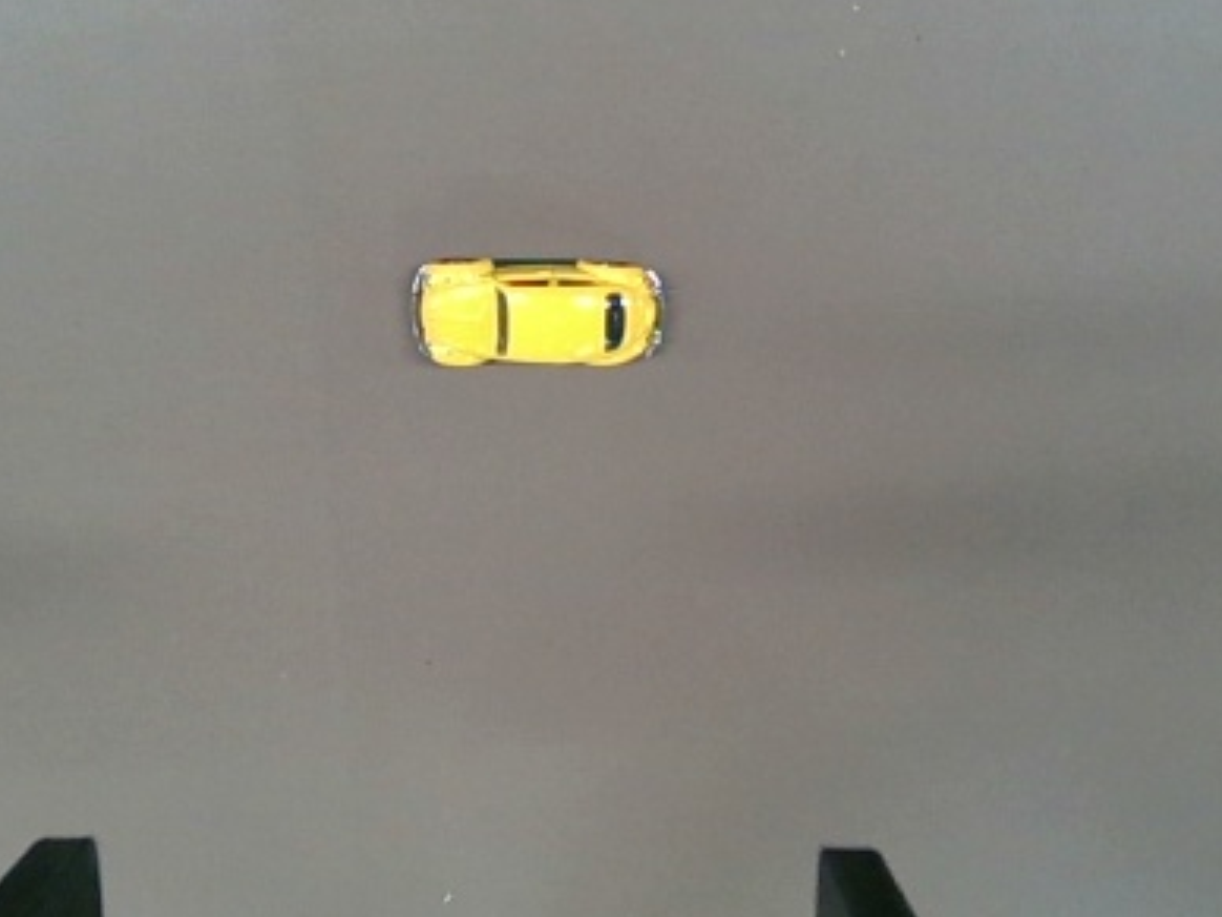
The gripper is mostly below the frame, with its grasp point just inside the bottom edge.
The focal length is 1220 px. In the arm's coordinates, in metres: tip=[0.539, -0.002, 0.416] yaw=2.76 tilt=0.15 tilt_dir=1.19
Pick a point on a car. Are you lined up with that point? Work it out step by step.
Car: pixel (536, 316)
Where the gripper would land: (514, 333)
Gap right in the picture ≈ 0.010 m
Gap up in the picture ≈ 0.007 m
Picture right, in the arm's axes = (cos(yaw), sin(yaw)) = (cos(2.76), sin(2.76)) = (-0.928, 0.372)
Picture up, in the arm's axes = (-sin(yaw), cos(yaw)) = (-0.372, -0.928)
Move = gap right · picture right + gap up · picture up = 0.010 · (-0.928, 0.372) + 0.007 · (-0.372, -0.928) = (-0.012, -0.003) m
Target = tip + move = (0.539, -0.002) + (-0.012, -0.003) = (0.527, -0.005) m
Length of the move = √((-0.012)² + (-0.003)²) = 0.012 m
Lined up (within 0.02 m)? 0.012 < 0.02, so yes
